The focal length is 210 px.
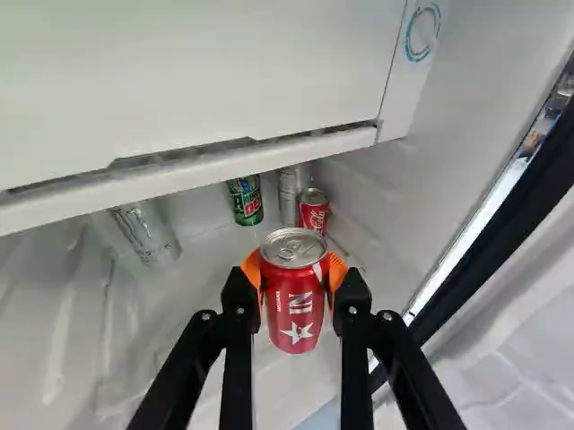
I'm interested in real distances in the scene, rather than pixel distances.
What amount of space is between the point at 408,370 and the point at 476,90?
212 millimetres

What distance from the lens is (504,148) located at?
168 mm

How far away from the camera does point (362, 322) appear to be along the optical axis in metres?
0.121

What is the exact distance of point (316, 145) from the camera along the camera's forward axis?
178mm

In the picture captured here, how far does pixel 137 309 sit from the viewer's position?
0.354m

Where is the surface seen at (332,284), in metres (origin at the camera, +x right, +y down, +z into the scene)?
(0.026, 0.043, 0.151)

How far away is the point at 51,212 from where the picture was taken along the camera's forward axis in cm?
11.2

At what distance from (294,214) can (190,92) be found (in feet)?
1.030

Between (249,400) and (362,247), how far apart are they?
308mm

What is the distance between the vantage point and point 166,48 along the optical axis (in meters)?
0.094

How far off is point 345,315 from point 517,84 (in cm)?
20.3

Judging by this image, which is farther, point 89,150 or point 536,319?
point 536,319

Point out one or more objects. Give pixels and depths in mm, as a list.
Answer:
- red metal drink can (296, 314): 168 mm
- green can (244, 200): 415 mm
- smaller red can (314, 212): 373 mm
- silver can (144, 231): 324 mm
- projecting lip (224, 172): 153 mm

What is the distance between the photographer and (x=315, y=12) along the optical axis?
11.6 cm

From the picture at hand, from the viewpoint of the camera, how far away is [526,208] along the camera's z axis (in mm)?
176

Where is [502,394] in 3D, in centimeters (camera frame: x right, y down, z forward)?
(19.8, 16.3, 19.5)

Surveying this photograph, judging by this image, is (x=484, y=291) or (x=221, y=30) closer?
(x=221, y=30)
